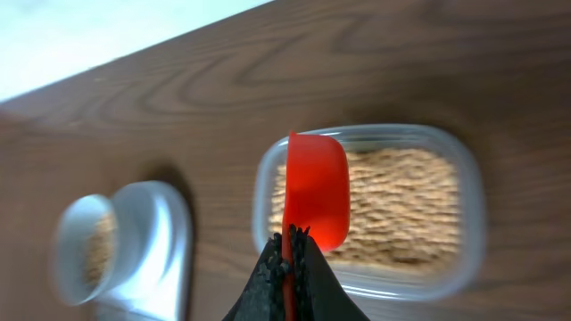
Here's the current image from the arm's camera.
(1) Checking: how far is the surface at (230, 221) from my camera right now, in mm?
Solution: Estimated at 344 mm.
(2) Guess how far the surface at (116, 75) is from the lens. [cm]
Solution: The depth is 52.8 cm.
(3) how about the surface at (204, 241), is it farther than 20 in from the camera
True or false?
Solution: False
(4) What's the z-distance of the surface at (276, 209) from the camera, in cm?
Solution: Close to 25.0 cm.
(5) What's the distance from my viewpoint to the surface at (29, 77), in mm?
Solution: I'd say 622 mm.
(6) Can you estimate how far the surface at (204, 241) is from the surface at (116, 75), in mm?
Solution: The distance is about 372 mm.
